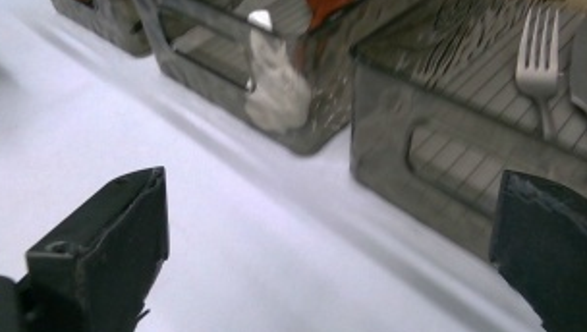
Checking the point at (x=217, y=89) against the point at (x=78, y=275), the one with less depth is the point at (x=78, y=275).
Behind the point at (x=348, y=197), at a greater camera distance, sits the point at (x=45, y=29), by 0.16 meters.
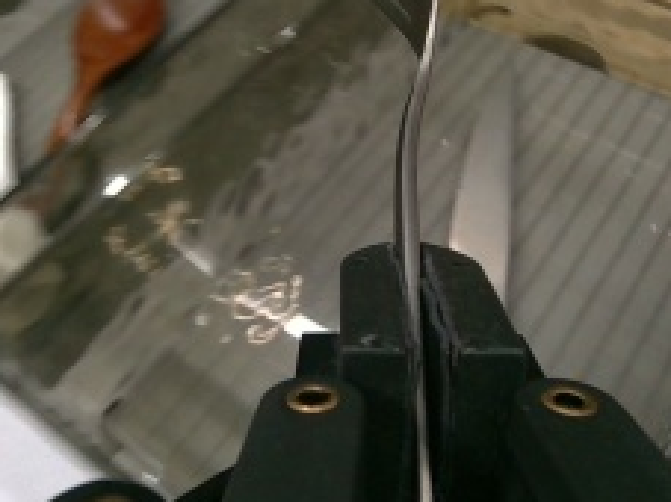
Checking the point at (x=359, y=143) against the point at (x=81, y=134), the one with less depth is the point at (x=81, y=134).
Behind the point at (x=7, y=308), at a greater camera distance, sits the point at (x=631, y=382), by 0.04 meters.
